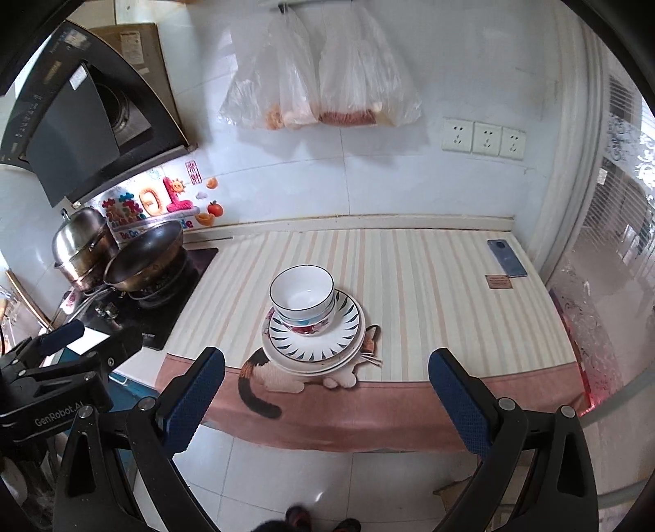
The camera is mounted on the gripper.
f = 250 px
I'd like to know the distance between the spot at pixel x=233, y=467 and the spot at pixel x=299, y=470.
[A] 6.7 centimetres
[B] 3.1 centimetres
[C] 14.6 centimetres
[D] 31.4 centimetres
-> [D]
I'd like to know the distance between the spot at pixel x=529, y=221 and the spot at pixel x=205, y=287.
[A] 67.4 centimetres
[B] 96.9 centimetres
-> [B]
I'd like to know the distance between the spot at pixel x=247, y=378 and the spot at pixel x=432, y=300.
[A] 41.2 centimetres
[B] 9.8 centimetres
[C] 84.7 centimetres
[D] 20.1 centimetres
-> [A]
Guess how far the spot at pixel x=432, y=300 is from the lens.
[A] 51.1 centimetres
[B] 21.5 centimetres
[C] 33.2 centimetres
[D] 78.7 centimetres
-> [A]
